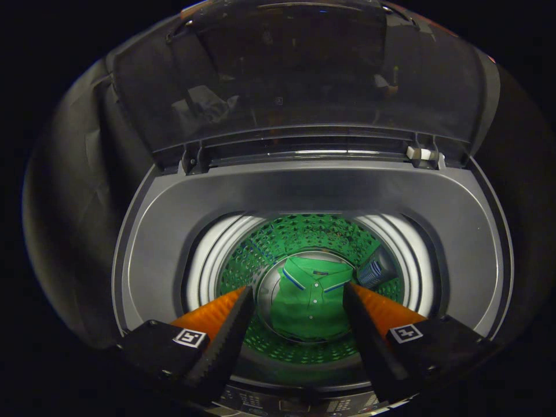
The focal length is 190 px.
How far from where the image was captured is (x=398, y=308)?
0.284 feet

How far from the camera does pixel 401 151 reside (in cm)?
15.2

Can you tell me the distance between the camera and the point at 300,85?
120mm

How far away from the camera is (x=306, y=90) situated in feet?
0.405

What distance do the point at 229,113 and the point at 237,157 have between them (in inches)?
2.19

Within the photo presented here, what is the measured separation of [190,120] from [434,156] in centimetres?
23.8

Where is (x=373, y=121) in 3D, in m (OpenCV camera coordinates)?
(0.081, -0.090, 0.135)

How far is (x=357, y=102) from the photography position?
12.4cm

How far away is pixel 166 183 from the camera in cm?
16.1

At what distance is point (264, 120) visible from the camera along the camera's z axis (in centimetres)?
15.2

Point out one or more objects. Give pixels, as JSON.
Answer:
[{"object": "grey top deck", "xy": [315, 194]}, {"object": "green polo shirt", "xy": [310, 298]}, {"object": "control panel strip", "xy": [292, 402]}, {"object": "washing machine drum", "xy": [297, 237]}]

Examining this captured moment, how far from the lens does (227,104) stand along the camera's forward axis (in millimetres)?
141

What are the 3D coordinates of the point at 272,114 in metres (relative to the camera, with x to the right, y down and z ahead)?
(-0.007, -0.093, 0.147)
